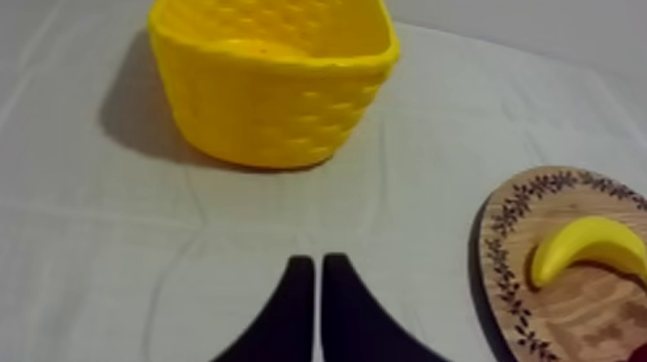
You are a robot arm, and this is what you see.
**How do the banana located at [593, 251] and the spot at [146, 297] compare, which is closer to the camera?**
the spot at [146, 297]

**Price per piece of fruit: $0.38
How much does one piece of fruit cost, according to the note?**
$0.38 per piece

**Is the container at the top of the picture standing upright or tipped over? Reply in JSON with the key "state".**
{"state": "upright"}

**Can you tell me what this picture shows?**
A gripper's dark fingertips point over a white cloth-covered surface holding a yellow basket and a round wooden board with a banana on it.

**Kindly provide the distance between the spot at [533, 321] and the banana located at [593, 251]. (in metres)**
roughly 0.108m

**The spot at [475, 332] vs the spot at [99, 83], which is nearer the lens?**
the spot at [475, 332]

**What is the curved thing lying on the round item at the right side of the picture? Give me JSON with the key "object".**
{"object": "banana"}

